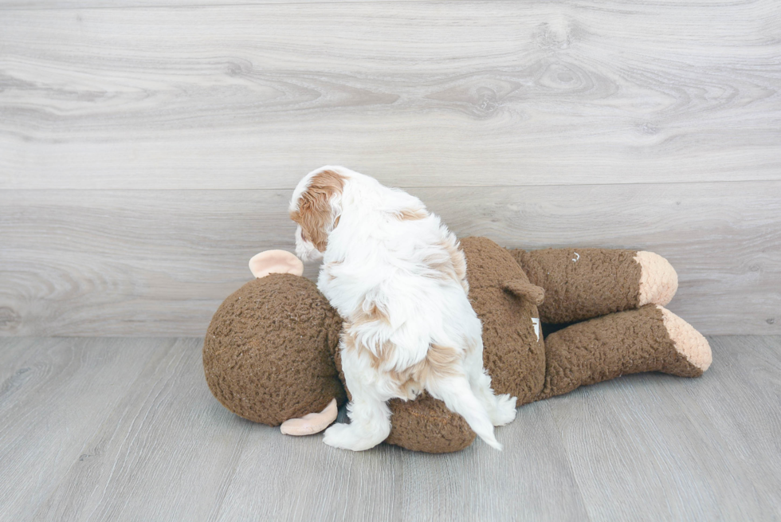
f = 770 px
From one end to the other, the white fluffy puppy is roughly 33 centimetres.
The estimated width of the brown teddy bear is 23 centimetres.
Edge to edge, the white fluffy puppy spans 14 centimetres.
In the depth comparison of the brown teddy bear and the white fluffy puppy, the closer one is the white fluffy puppy.
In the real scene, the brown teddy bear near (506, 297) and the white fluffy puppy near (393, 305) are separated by 19 centimetres, point to point.
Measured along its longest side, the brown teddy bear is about 56 centimetres.
